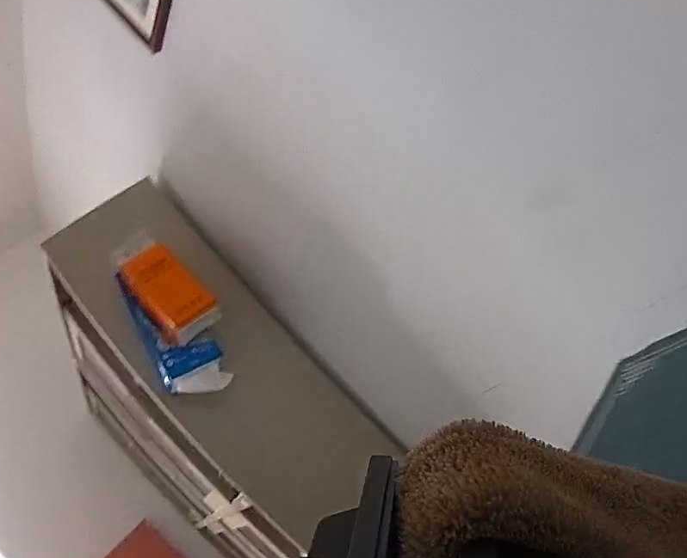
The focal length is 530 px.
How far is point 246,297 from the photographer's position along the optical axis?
1.582 m

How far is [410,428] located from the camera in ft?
4.687

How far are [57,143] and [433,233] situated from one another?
2.150 meters

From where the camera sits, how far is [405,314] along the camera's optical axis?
118.4 centimetres

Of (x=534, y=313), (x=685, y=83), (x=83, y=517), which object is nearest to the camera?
(x=685, y=83)

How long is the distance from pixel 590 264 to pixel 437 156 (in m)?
0.316

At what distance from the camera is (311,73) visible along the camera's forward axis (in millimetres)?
999

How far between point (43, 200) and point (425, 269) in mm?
2947

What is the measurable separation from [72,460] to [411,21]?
285.8 centimetres

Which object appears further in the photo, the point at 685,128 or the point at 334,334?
the point at 334,334

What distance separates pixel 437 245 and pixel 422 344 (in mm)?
286

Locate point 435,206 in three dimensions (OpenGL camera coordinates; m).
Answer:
(0.165, 0.133, -0.963)

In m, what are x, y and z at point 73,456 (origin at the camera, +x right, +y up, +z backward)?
(-1.574, -0.952, -2.659)

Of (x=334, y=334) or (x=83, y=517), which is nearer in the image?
(x=334, y=334)

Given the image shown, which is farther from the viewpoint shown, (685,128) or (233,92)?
(233,92)

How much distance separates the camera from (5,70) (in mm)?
2144

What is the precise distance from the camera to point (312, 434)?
1.446 metres

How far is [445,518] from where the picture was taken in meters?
0.085

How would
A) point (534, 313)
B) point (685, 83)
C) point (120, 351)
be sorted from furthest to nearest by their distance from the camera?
point (120, 351), point (534, 313), point (685, 83)

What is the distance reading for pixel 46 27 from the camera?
1809mm

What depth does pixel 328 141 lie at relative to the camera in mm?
1070

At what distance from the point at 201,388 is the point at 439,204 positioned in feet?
2.619

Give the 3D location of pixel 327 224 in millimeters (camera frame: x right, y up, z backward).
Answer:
(-37, 122, -1210)
